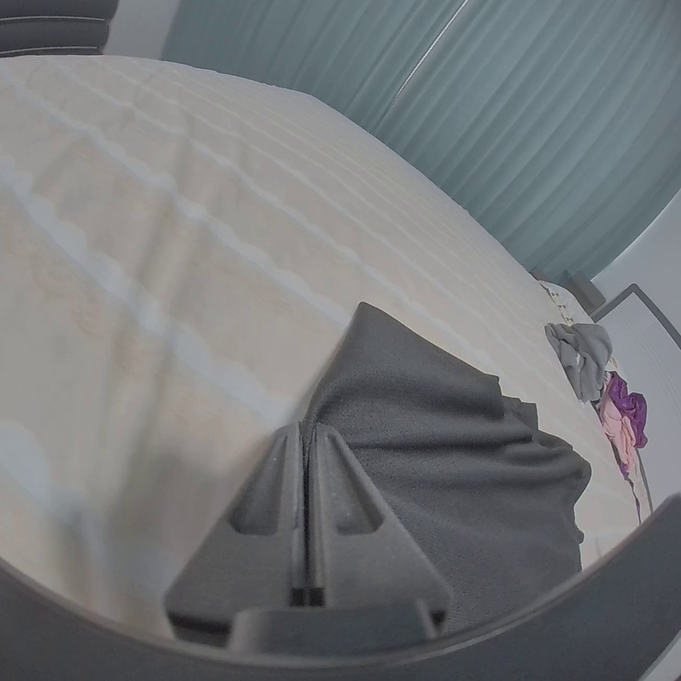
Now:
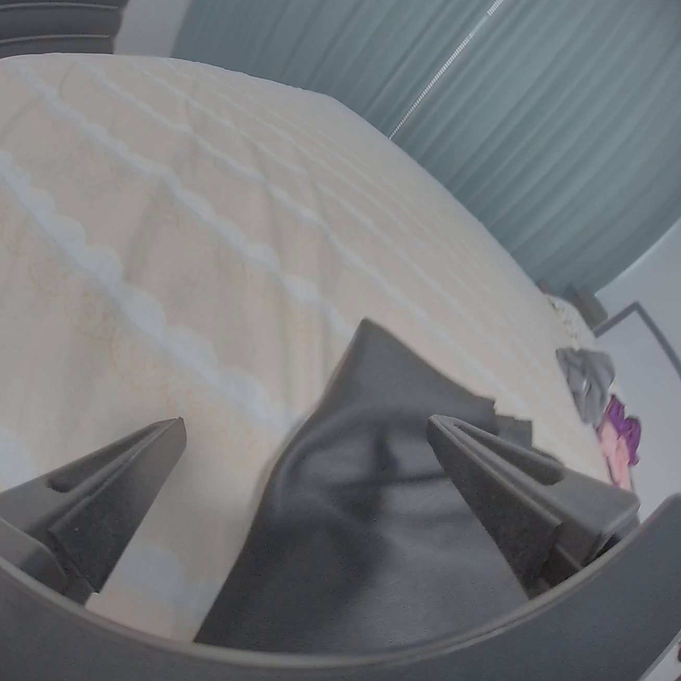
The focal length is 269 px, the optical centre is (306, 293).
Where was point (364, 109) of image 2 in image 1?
[347, 104]
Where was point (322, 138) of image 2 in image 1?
[279, 116]
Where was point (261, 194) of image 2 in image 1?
[183, 144]
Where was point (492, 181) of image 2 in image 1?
[479, 169]
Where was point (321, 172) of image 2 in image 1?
[264, 137]
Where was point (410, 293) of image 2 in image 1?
[340, 233]
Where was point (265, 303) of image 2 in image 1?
[151, 212]
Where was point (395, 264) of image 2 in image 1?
[329, 210]
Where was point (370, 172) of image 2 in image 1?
[327, 145]
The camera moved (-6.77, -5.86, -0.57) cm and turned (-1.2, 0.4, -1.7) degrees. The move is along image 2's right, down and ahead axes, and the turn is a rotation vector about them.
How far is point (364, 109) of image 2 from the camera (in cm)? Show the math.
Match in image 1: (347, 104)
Lens distortion: too large to triangulate
Depth ≈ 127.5 cm
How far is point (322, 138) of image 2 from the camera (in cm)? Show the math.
Match in image 1: (279, 116)
Lens distortion: too large to triangulate
Depth ≈ 42.5 cm
